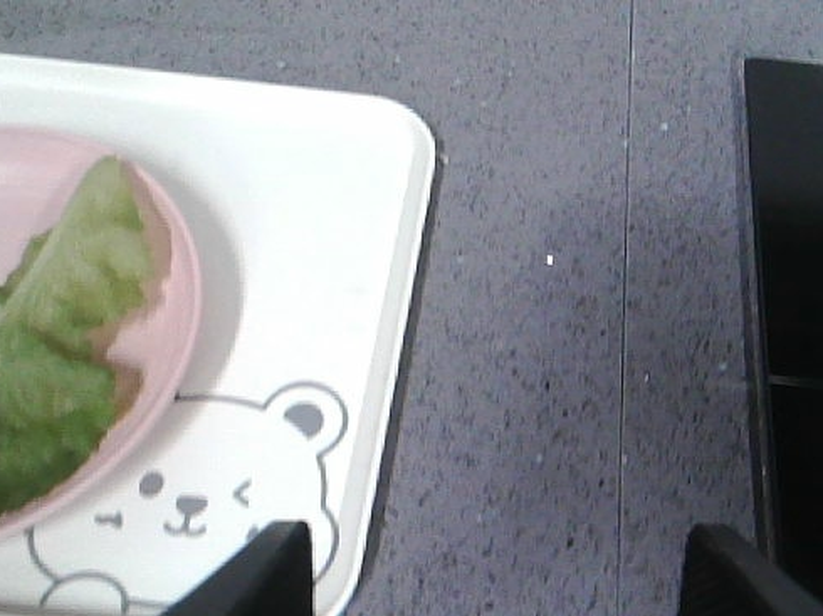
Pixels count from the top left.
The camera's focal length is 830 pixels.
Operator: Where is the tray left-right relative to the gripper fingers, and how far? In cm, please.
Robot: 9.3 cm to the left
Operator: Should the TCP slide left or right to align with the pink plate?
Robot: left
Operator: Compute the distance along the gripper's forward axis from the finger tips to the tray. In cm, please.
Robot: 30.1 cm
